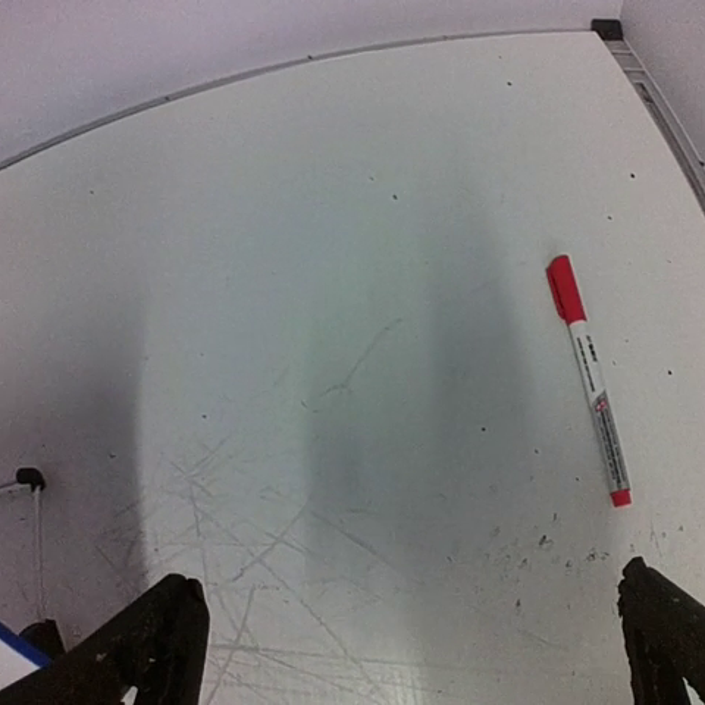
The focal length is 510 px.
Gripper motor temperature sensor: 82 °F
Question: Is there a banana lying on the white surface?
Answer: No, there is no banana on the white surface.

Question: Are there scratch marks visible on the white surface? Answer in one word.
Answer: Yes

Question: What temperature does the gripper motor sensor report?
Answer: The gripper motor sensor reports 82 °F.

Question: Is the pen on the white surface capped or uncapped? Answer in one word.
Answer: Capped

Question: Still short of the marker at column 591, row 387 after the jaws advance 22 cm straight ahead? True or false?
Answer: False.

